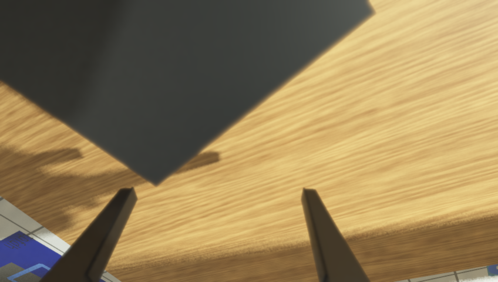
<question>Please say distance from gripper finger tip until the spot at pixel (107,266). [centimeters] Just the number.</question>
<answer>15.7</answer>
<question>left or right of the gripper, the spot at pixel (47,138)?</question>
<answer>left</answer>
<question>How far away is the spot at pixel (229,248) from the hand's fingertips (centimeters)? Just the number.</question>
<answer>9.6</answer>
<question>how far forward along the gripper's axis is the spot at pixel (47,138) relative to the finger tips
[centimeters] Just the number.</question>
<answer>4.0</answer>
